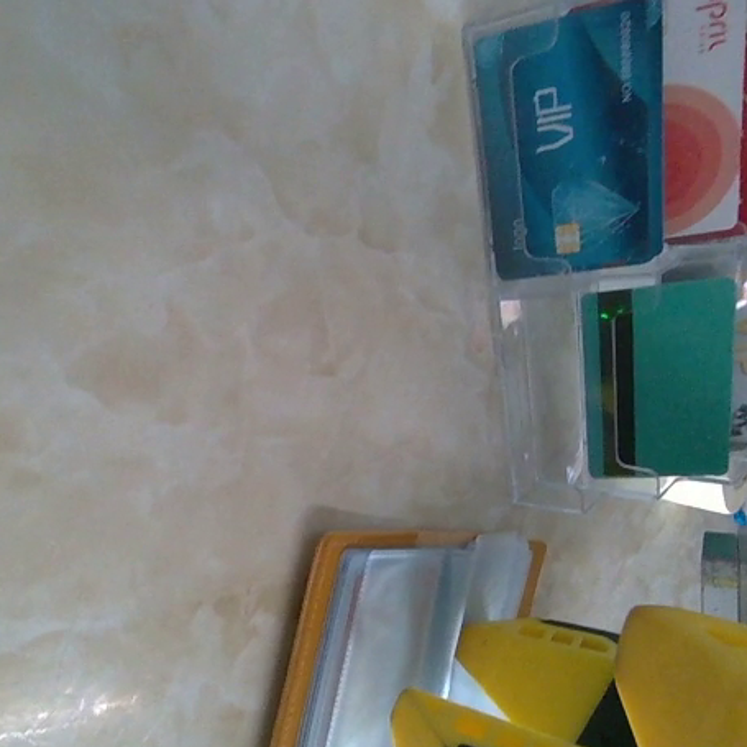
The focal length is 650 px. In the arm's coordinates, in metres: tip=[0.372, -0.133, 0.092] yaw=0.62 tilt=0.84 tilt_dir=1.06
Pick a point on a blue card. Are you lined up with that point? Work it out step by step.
Blue card: at (568, 99)
Spot straight below the gripper: (57, 516)
Offset right in the image ~ 0.172 m
Offset up in the image ~ 0.120 m
Image right, in the arm's axes = (cos(yaw), sin(yaw)) = (cos(0.62), sin(0.62)) = (0.814, 0.581)
Image up, in the arm's axes = (-sin(yaw), cos(yaw)) = (-0.581, 0.814)
Move = offset right * image right + offset up * image up = 0.172 * (0.814, 0.581) + 0.120 * (-0.581, 0.814) = (0.070, 0.198) m
Target = tip + move = (0.372, -0.133) + (0.070, 0.198) = (0.442, 0.065) m
Length of the move = sqrt(0.070**2 + 0.198**2) = 0.210 m
Lined up (within 0.02 m)? 0.210 >= 0.02, so no
